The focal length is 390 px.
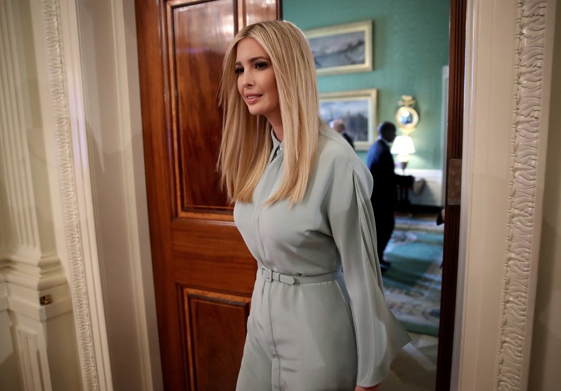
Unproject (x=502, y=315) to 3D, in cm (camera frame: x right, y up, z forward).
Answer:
(58, -32, 104)

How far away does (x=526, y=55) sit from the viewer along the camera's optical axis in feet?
3.03

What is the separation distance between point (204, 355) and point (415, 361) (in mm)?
1519

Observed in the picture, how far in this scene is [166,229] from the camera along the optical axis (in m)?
1.74

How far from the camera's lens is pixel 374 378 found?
1003 millimetres

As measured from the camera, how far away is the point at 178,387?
6.08 ft

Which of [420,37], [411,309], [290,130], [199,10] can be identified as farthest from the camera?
[420,37]

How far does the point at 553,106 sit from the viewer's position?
95 cm

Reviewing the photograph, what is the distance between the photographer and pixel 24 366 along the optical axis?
1.88 meters

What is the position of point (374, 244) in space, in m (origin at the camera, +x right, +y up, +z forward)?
(0.25, -0.13, 1.05)

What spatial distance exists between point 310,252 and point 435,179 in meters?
5.75

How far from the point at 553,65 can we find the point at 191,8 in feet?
4.09

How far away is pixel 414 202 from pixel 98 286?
5.84 meters

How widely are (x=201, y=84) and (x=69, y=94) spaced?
519 millimetres

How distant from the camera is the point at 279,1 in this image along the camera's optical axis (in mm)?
1401

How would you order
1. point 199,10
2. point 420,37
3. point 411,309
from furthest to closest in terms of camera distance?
point 420,37 > point 411,309 > point 199,10

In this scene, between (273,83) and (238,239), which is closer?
(273,83)

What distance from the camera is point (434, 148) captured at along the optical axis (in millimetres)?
6254

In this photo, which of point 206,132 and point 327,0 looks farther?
point 327,0

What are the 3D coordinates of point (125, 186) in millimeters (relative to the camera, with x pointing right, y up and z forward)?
(-666, 40, 1693)

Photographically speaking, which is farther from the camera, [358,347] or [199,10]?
[199,10]

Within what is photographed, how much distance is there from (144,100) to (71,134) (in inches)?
12.5

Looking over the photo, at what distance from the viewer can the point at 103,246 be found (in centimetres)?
165
